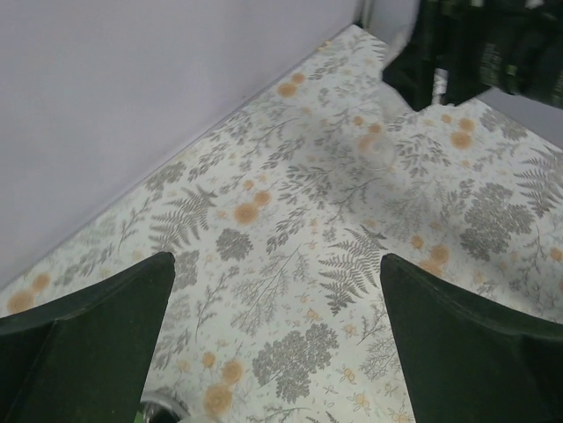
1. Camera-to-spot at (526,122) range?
approx. 0.659 m
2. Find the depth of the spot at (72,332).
approx. 0.078 m
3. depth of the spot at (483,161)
approx. 0.627 m
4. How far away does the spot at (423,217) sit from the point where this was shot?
approx. 0.584 m
